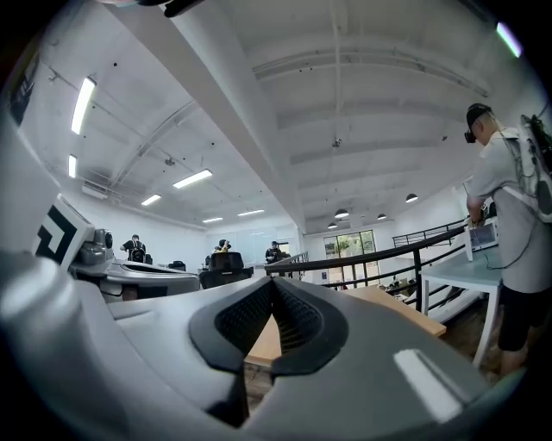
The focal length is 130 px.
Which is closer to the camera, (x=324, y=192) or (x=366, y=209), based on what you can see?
(x=324, y=192)

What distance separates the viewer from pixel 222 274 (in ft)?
3.762

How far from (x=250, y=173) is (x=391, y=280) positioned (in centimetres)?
852.4

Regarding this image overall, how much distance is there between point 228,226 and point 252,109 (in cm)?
595.6

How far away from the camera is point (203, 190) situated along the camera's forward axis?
4.799 meters

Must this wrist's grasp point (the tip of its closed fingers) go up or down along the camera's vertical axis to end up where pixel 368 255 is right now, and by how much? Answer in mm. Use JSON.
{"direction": "down", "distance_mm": 311}

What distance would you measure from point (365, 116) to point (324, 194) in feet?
12.366

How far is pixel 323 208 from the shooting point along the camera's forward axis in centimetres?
685.6

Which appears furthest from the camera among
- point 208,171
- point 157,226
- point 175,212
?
point 175,212

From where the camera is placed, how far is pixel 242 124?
0.973 metres

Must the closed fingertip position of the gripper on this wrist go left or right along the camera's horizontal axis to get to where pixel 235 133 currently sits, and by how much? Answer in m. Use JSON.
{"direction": "left", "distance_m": 0.373}

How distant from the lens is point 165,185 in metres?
3.947

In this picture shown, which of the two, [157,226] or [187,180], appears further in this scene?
[157,226]

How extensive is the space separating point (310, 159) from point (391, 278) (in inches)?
287.97

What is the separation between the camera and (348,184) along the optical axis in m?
5.046

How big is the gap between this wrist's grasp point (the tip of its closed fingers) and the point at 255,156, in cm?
150.9

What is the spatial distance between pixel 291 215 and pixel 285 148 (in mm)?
1947

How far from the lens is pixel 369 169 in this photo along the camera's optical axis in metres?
4.132

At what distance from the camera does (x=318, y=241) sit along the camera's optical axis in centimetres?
671.3

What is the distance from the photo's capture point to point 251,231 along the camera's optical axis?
6174 mm

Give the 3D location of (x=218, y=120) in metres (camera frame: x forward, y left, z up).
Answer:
(0.886, 0.481, 0.812)

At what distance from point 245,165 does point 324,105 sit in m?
2.681

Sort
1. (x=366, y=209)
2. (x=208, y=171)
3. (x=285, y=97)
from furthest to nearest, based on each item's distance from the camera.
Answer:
(x=366, y=209) > (x=208, y=171) > (x=285, y=97)

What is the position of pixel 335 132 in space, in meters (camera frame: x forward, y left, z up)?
(2.708, -1.439, 2.094)

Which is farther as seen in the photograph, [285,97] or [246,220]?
[246,220]

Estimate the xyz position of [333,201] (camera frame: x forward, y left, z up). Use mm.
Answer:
(6323, -2910, 831)

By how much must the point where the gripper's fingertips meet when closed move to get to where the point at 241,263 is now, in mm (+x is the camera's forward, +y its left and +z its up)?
(1182, 361, -425)
